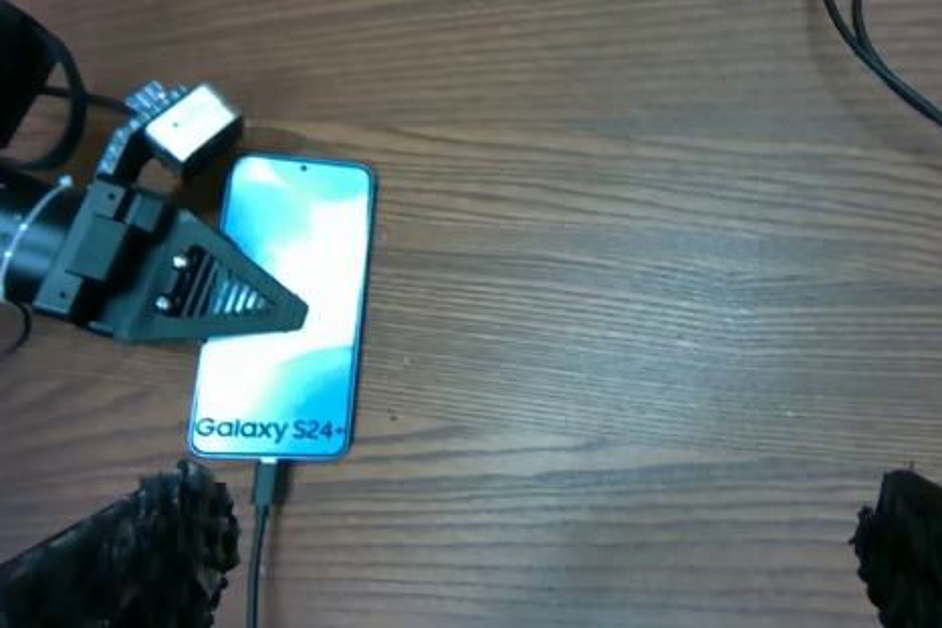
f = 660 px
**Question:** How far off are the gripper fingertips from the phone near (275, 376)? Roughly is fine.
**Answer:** 11 inches

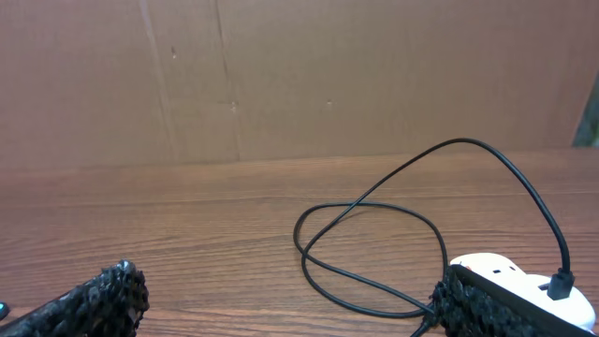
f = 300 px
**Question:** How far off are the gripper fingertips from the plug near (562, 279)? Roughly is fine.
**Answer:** 9 inches

